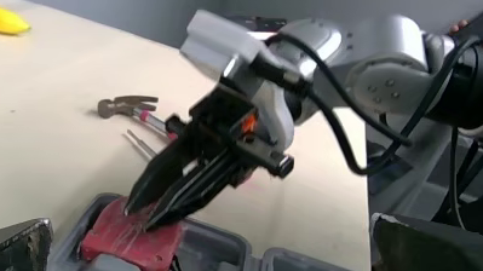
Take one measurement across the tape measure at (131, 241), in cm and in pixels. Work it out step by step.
Physical size ~ 5.6 cm
Edges: (95, 224), (171, 260)
Apparent size = sqrt((171 - 95)**2 + (260 - 224)**2) = 84 px
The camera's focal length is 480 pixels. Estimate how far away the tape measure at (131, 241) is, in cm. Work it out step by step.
Distance from the camera = focal length * physical size / apparent size = 480 * 5.6 / 84 = 32.0 cm
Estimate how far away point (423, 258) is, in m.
0.085
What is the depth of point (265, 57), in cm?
27.4
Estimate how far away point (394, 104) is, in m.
0.329
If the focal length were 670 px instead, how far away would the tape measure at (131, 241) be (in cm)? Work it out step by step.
Distance from the camera = focal length * physical size / apparent size = 670 * 5.6 / 84 = 44.7 cm
